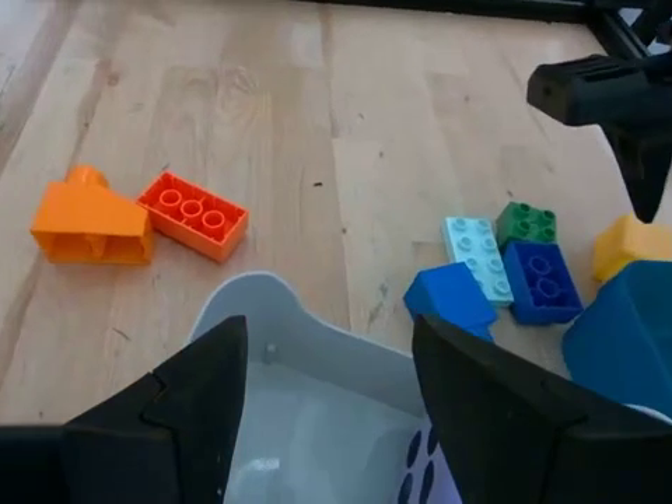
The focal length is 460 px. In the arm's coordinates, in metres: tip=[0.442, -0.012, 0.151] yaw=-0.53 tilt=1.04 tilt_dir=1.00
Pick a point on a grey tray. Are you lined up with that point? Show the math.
Grey tray: pixel (254, 303)
Going straight down, the gripper lands at: (287, 476)
Error right in the image ≈ -0.020 m
Error up in the image ≈ 0.053 m
Image right, in the arm's axes = (cos(yaw), sin(yaw)) = (cos(-0.53), sin(-0.53)) = (0.863, -0.506)
Image up, in the arm's axes = (-sin(yaw), cos(yaw)) = (0.506, 0.863)
Move = error right × image right + error up × image up = -0.020 × (0.863, -0.506) + 0.053 × (0.506, 0.863) = (0.010, 0.056) m
Goal = tip + move = (0.442, -0.012) + (0.010, 0.056) = (0.452, 0.044) m
Distance to move = √(0.010² + 0.056²) = 0.057 m
Lined up (within 0.02 m)? 0.057 ≥ 0.02, so no
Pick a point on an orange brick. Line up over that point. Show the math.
Orange brick: pixel (87, 223)
Going straight down, the gripper lands at: (287, 476)
Error right in the image ≈ -0.116 m
Error up in the image ≈ 0.120 m
Image right, in the arm's axes = (cos(yaw), sin(yaw)) = (cos(-0.53), sin(-0.53)) = (0.863, -0.506)
Image up, in the arm's axes = (-sin(yaw), cos(yaw)) = (0.506, 0.863)
Move = error right × image right + error up × image up = -0.116 × (0.863, -0.506) + 0.120 × (0.506, 0.863) = (-0.039, 0.162) m
Goal = tip + move = (0.442, -0.012) + (-0.039, 0.162) = (0.403, 0.150) m
Distance to move = √((-0.039)² + 0.162²) = 0.167 m
Lined up to begin with (within 0.02 m)? 0.167 ≥ 0.02, so no
